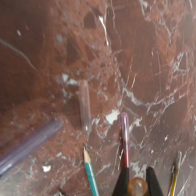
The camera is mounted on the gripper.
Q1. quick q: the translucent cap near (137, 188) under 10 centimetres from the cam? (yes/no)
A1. Yes.

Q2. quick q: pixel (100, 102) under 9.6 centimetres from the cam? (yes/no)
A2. No.

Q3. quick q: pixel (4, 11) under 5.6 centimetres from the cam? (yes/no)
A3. No.

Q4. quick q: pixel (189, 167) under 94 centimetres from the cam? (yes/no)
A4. Yes.

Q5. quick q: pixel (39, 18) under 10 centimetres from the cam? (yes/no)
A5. No.

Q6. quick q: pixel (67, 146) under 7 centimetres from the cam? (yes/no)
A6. No.

